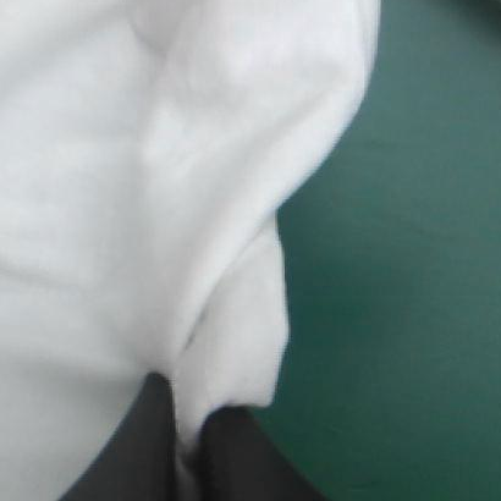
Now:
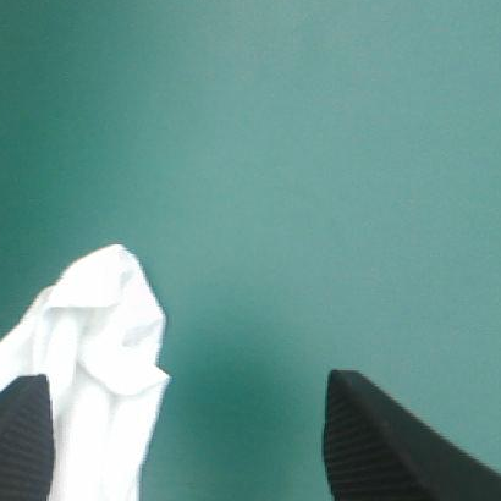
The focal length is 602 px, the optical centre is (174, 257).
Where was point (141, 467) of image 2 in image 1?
out of view
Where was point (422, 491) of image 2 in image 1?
on the gripper
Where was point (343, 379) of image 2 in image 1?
on the gripper
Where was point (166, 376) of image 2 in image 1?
out of view
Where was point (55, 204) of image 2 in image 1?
out of view
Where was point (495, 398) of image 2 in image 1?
out of view
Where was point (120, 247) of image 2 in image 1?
out of view
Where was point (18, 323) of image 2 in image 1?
out of view
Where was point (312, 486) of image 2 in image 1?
out of view
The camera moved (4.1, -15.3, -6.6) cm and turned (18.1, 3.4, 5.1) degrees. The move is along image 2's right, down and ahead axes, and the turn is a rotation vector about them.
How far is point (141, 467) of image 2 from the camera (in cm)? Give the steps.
In image 1: out of view, so can't triangulate
Depth by eye ≈ 24.9 cm
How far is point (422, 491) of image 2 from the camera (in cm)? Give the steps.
In image 1: it moves with the camera, so can't triangulate
Depth by eye ≈ 7.8 cm
